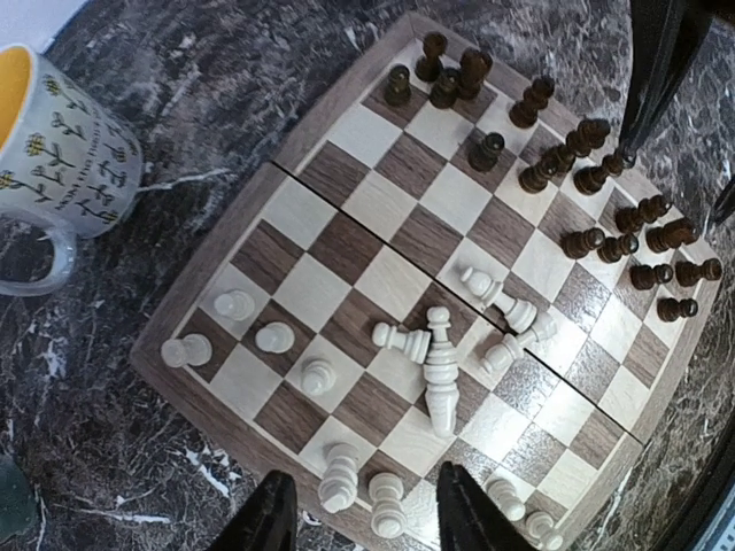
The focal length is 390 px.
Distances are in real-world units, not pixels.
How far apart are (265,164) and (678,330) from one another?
27.4 centimetres

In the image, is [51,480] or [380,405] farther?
[51,480]

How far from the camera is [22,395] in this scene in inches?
8.84

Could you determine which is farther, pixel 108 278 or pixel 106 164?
pixel 108 278

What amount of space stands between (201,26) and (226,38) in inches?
1.19

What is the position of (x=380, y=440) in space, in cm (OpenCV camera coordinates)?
(1.2, 8.5, 19.3)

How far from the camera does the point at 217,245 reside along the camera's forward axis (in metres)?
0.205

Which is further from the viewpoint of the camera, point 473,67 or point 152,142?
point 152,142

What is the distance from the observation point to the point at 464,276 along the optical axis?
0.190 meters

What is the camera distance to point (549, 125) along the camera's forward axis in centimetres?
20.9

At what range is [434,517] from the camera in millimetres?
187

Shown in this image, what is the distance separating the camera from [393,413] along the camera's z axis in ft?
0.638

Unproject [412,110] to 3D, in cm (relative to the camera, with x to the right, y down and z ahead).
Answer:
(3.2, -9.5, 21.1)

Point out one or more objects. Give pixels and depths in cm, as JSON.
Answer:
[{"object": "white flower-patterned mug", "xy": [63, 149], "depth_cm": 15.3}]

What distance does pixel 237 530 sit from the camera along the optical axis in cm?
6.3

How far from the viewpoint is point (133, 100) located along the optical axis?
0.807ft

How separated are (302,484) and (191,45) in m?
0.313

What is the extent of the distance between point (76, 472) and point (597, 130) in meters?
0.395
